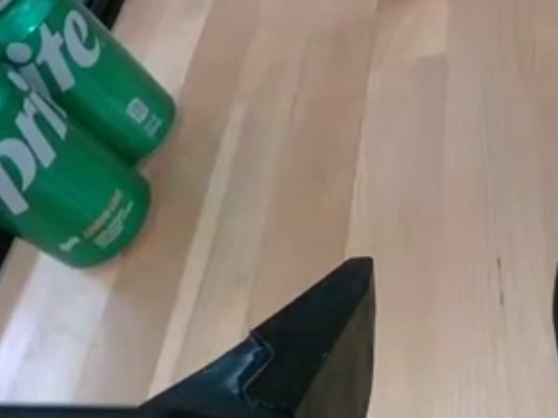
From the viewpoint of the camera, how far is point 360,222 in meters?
0.304

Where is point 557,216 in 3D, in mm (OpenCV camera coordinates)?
(118, 4, 252)

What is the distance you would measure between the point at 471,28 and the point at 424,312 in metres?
0.167

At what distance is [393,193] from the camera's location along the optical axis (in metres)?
0.302

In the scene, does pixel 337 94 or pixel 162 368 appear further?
pixel 337 94

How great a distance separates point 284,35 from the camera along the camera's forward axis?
41.2cm

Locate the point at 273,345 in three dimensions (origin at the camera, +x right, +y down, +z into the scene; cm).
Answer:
(0.0, 1.6, 7.5)

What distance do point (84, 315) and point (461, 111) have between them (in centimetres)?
23.1

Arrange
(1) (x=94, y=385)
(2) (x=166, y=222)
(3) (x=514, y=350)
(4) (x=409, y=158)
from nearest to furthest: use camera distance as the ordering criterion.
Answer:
(3) (x=514, y=350) < (4) (x=409, y=158) < (1) (x=94, y=385) < (2) (x=166, y=222)

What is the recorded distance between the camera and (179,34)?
0.476 m

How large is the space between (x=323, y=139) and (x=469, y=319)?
137 millimetres

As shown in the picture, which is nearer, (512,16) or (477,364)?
(477,364)

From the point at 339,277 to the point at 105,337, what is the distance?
27.6cm

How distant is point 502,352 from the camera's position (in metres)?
0.236

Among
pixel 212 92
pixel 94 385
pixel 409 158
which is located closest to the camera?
pixel 409 158

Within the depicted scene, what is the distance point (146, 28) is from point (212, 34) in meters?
0.076

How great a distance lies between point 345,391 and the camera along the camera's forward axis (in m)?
0.081

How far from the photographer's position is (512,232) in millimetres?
259

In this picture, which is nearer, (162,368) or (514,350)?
(514,350)

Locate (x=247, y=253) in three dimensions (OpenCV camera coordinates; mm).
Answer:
(-14, 23, 331)

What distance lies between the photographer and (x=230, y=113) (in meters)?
0.398

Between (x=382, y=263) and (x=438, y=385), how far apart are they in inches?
2.49

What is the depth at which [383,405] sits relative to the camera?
25.1 cm
